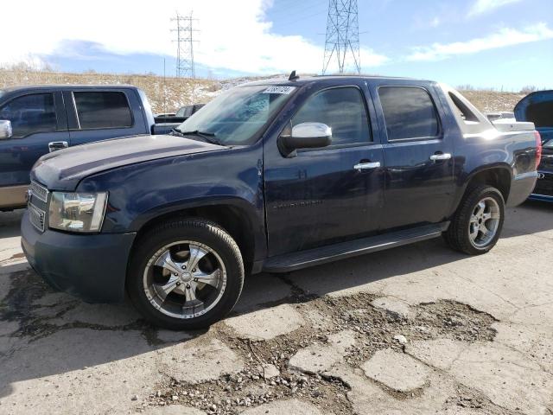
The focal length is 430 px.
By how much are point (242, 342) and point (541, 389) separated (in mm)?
1841

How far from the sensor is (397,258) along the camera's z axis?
464cm

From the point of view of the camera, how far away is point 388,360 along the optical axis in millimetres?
2791

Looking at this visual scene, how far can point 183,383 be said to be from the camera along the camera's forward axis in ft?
8.30

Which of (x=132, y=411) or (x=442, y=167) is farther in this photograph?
(x=442, y=167)

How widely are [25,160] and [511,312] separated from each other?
563 centimetres

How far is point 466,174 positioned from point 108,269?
3.47m

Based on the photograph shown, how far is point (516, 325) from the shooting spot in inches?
129

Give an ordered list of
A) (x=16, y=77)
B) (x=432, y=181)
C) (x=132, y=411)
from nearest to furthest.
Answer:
(x=132, y=411), (x=432, y=181), (x=16, y=77)

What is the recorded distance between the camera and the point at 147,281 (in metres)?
2.96

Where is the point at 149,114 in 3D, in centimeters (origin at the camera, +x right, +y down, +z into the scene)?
(-190, -139, 643)

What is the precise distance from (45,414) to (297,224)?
80.1 inches

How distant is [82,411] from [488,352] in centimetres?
253

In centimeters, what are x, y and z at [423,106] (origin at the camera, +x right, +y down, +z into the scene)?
(145, -99, 424)

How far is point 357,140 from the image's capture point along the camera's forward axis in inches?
147

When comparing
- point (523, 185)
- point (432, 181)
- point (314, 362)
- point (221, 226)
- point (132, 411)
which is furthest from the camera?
point (523, 185)

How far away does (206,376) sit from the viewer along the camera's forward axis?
2594 millimetres

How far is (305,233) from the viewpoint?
3.47 m

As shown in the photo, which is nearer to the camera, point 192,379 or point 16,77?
point 192,379

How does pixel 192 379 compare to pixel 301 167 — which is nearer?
pixel 192 379

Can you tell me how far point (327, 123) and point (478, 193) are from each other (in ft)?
6.63

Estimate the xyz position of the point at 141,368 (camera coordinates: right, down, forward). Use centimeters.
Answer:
(-84, 100, 266)

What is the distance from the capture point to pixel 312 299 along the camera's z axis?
3.64 m
